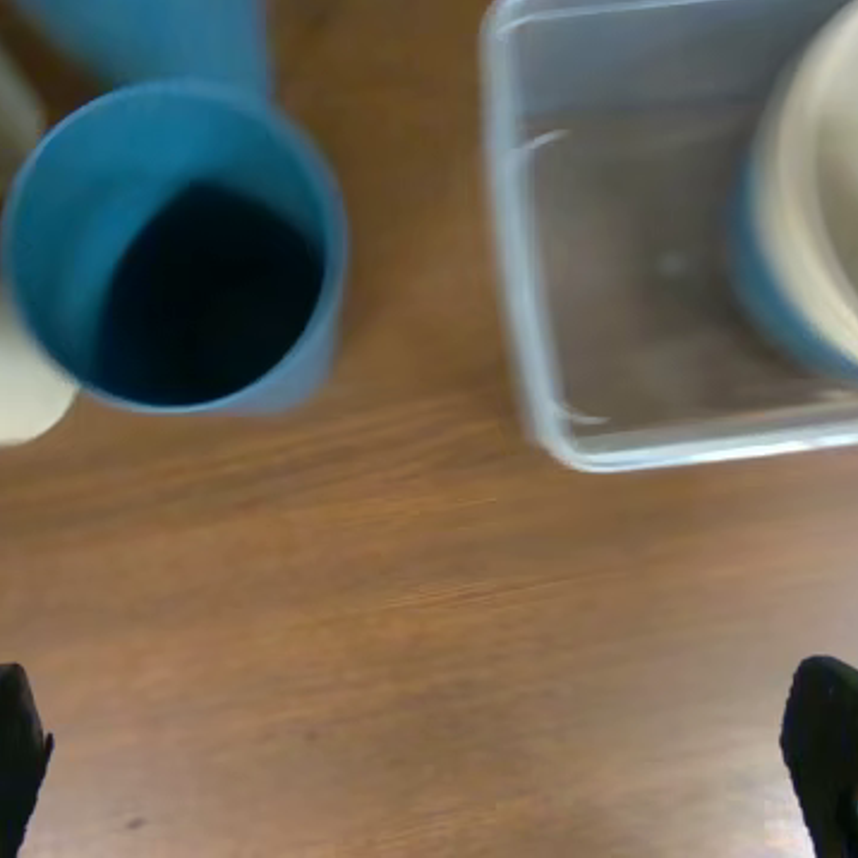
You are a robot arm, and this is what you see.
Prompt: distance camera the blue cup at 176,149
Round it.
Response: 24 cm

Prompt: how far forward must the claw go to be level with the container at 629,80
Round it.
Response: 33 cm

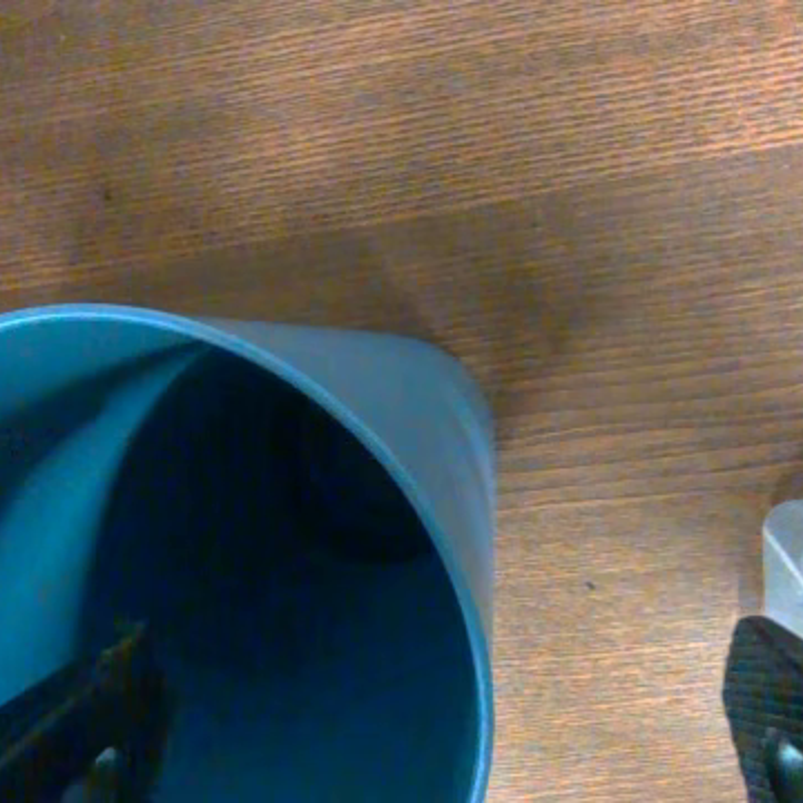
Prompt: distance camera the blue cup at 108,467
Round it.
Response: 15 cm

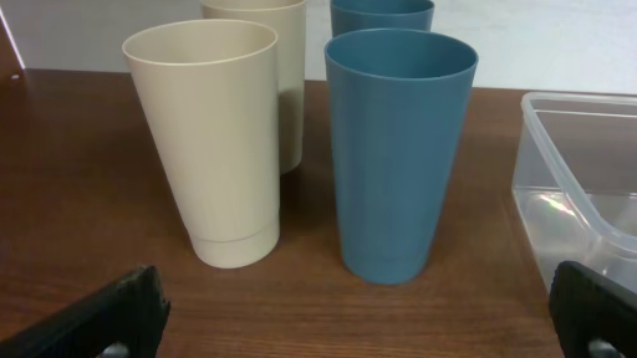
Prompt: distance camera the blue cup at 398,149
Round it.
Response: 23 cm

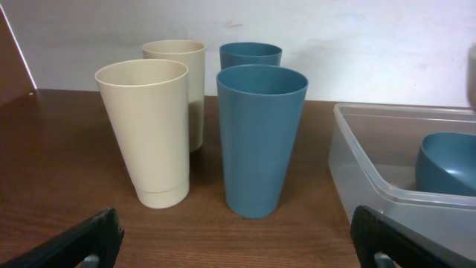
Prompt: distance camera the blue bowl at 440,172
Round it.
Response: 28 cm

